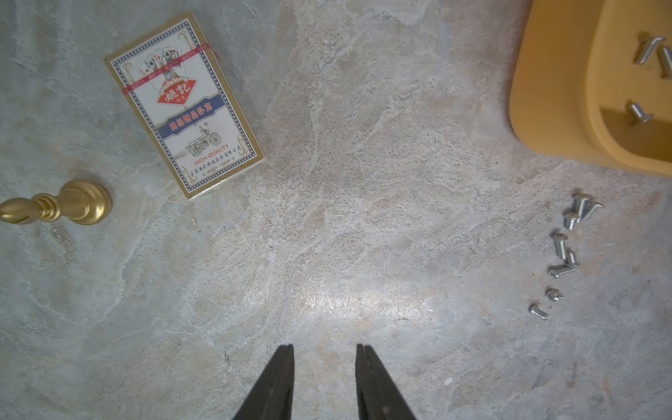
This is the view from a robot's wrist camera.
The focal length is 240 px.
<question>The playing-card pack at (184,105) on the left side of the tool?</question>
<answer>yes</answer>
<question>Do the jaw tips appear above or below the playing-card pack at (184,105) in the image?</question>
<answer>below</answer>
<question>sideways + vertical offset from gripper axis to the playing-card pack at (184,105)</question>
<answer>left by 9 cm, then up by 8 cm</answer>
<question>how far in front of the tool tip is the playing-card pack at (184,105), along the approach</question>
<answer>9 cm</answer>
